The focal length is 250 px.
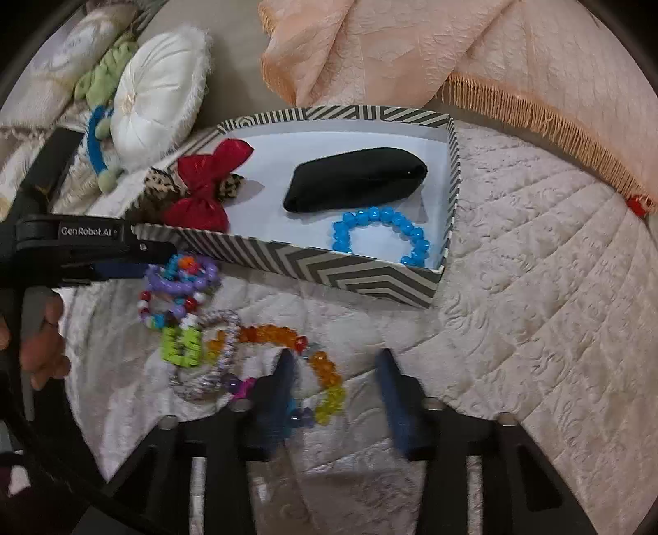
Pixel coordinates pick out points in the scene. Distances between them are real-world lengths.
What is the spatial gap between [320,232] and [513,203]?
0.17 meters

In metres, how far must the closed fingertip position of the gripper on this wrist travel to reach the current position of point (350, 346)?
0.01

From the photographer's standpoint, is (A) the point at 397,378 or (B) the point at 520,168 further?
(B) the point at 520,168

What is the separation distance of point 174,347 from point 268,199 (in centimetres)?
14.7

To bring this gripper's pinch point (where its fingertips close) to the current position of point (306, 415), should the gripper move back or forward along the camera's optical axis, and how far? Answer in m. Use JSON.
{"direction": "back", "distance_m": 0.019}

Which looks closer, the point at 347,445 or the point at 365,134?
the point at 347,445

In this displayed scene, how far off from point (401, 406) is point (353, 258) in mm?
68

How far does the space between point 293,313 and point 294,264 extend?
29 millimetres

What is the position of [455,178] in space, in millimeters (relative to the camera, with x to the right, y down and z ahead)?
(89, -81, 153)

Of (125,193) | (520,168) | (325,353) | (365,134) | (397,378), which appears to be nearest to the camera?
(397,378)

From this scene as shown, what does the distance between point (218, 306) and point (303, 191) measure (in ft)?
0.33

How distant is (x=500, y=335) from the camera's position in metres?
0.12

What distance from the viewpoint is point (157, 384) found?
131 millimetres

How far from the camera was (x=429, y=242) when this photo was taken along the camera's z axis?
15.5 cm

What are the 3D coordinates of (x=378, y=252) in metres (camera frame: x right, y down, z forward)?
(0.031, -0.026, 0.160)

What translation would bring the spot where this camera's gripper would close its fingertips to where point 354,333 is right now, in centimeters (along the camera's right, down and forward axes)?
(1.1, -1.4, 0.5)

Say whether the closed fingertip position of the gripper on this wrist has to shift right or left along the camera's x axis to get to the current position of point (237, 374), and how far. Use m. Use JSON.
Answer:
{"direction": "left", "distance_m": 0.054}

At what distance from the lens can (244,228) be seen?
7.73 inches

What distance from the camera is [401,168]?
14.8 cm

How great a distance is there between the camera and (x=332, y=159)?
181 millimetres

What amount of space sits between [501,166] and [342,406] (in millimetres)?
270

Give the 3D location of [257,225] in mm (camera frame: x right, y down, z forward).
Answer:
(-59, -54, 195)

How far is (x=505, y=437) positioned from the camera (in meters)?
0.05

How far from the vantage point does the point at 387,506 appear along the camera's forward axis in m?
0.08

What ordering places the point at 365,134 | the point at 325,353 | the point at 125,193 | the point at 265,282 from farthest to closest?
1. the point at 125,193
2. the point at 365,134
3. the point at 265,282
4. the point at 325,353

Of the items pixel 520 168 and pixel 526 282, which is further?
pixel 520 168

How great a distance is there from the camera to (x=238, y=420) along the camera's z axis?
0.07 m
